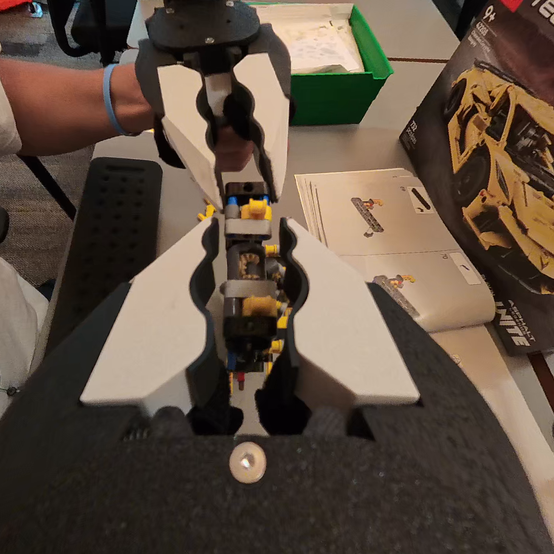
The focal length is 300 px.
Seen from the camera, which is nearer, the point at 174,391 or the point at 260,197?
the point at 174,391

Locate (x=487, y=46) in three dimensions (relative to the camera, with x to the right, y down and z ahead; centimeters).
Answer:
(25.5, -28.3, 37.2)

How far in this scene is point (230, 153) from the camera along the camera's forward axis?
0.238m

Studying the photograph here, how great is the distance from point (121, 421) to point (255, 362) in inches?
3.26

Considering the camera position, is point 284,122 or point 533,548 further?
point 284,122

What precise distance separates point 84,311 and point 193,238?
28.6 centimetres

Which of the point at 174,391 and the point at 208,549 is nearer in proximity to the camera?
the point at 208,549

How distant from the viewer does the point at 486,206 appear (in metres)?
0.402

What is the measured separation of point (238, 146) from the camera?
23.1 centimetres

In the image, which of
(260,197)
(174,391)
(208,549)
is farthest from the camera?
(260,197)

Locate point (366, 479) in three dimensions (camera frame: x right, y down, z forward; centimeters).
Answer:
(1.3, 3.1, 5.2)

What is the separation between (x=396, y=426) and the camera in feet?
0.206

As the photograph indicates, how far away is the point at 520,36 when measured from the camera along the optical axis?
33.5 centimetres

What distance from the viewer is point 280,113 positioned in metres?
0.165

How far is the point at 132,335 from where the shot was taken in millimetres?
76

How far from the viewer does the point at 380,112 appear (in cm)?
57.6

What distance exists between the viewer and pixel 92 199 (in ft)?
1.255

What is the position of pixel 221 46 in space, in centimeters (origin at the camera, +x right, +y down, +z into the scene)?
(-3.5, -14.6, 17.8)

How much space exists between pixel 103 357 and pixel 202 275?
0.038 meters

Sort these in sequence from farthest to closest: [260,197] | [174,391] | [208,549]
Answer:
[260,197]
[174,391]
[208,549]

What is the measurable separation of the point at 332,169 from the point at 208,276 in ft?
1.470

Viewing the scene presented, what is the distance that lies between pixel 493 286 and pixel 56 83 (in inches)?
21.85

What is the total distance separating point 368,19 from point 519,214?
2.186 feet
